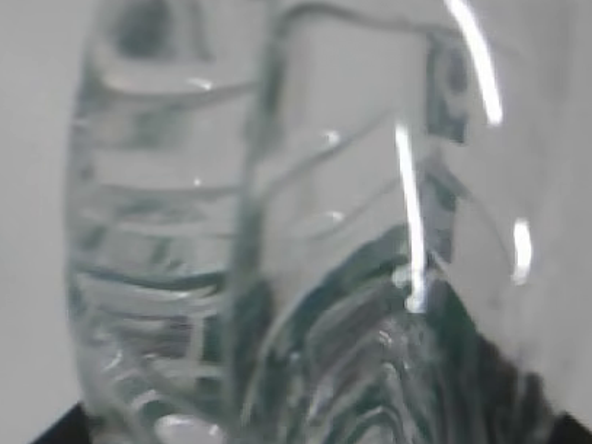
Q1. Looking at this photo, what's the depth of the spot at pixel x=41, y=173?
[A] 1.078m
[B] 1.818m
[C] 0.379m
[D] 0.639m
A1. C

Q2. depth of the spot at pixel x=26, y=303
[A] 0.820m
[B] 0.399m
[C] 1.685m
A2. B

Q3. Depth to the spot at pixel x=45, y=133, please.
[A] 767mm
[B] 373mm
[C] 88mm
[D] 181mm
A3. B

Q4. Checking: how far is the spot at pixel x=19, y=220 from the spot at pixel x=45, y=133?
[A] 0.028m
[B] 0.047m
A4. B

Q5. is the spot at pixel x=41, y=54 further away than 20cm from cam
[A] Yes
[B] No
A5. A

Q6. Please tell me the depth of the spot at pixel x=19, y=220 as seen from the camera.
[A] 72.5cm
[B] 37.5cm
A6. B

